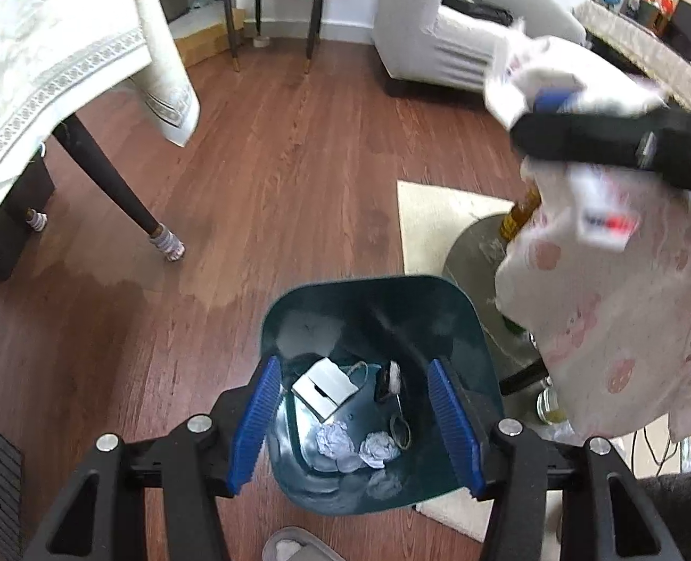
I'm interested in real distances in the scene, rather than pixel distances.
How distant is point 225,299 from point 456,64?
0.996 metres

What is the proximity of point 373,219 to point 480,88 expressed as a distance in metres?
0.715

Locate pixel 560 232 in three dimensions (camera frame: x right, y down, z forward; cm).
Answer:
(16.2, -3.6, 20.7)

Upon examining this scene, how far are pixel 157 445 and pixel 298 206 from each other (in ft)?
2.307

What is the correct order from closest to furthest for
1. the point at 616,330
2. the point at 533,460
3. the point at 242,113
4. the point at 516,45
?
the point at 533,460 → the point at 616,330 → the point at 516,45 → the point at 242,113

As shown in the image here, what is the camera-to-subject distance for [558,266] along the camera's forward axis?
0.223 meters

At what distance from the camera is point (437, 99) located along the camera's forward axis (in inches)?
42.76

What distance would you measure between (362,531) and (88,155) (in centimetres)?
71.7

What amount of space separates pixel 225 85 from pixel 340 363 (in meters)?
1.079

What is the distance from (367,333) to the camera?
48.0cm

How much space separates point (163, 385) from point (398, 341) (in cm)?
42.4

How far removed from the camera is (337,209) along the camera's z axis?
2.441 feet

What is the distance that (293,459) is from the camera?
1.459 ft

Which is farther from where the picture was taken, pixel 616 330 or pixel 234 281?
pixel 234 281

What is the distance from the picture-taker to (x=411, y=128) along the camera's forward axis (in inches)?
37.52

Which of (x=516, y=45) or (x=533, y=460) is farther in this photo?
(x=516, y=45)

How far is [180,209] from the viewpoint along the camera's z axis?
0.703 meters

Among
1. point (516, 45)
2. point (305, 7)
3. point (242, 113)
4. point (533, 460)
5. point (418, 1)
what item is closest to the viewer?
point (533, 460)

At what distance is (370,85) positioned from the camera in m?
1.074

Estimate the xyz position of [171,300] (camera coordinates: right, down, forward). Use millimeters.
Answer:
(-349, 41, 589)

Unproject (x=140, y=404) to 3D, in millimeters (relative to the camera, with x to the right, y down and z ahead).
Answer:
(-376, 227, 483)

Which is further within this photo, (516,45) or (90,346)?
(90,346)

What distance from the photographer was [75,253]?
0.610 meters
